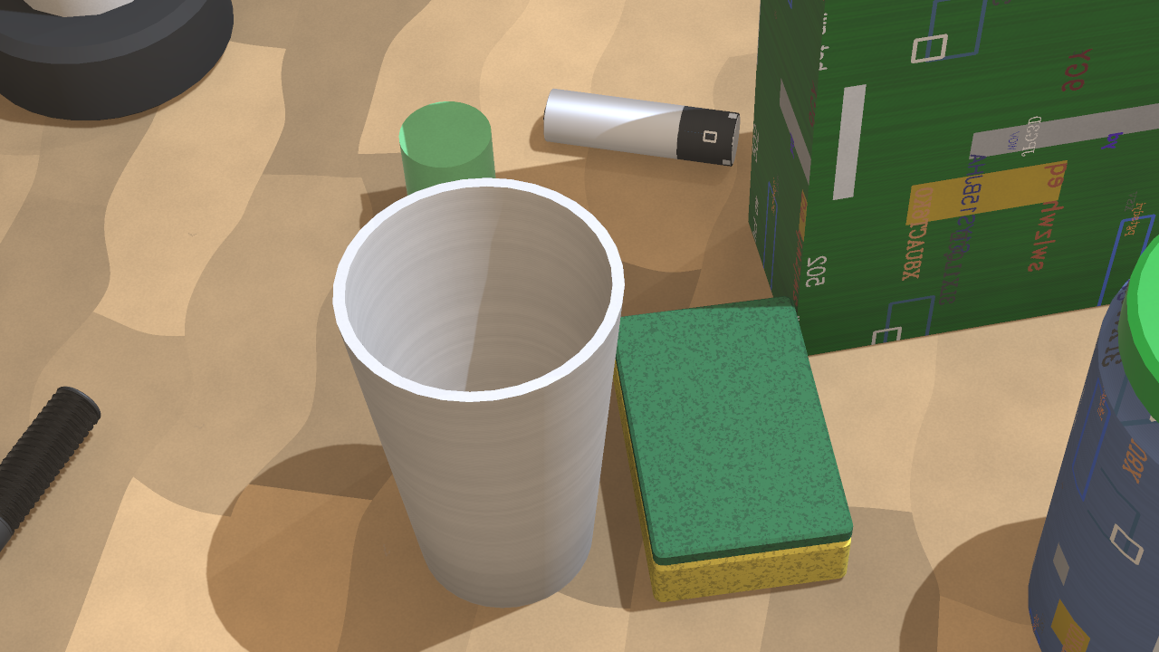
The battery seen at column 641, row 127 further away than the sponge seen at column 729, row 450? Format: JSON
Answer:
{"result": true}
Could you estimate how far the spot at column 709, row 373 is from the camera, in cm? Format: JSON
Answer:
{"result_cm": 56.5}
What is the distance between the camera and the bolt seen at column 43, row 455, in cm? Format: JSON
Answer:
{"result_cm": 56.5}
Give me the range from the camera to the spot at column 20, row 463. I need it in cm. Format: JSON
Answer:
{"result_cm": 56.2}
